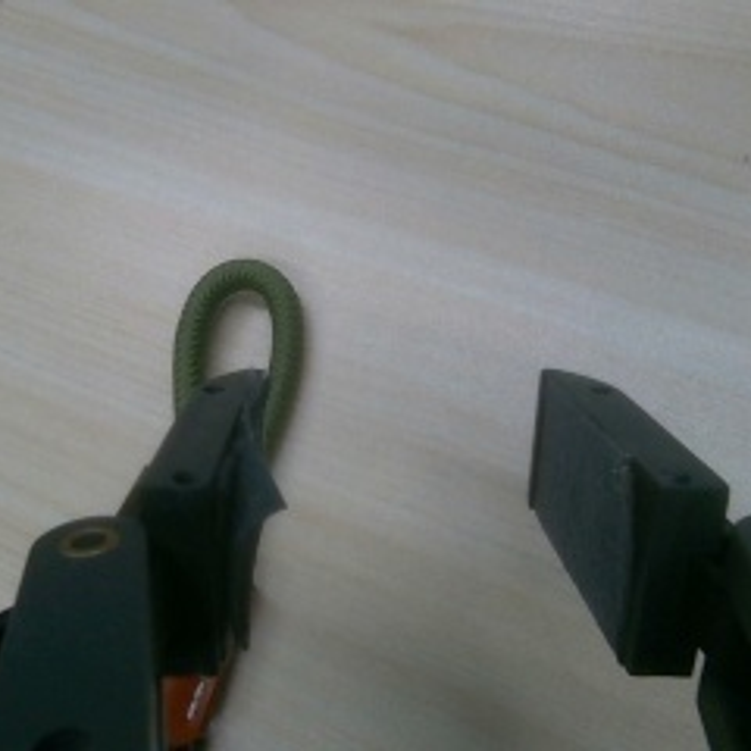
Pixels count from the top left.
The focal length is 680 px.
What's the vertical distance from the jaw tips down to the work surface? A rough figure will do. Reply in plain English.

The fingertips are 3cm off the work surface.

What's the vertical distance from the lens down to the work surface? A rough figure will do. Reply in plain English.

The lens's height over the work surface is 14cm.

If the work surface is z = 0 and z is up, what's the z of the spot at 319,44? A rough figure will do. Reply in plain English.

Relative to the work surface, the height of the spot at 319,44 is 0cm.

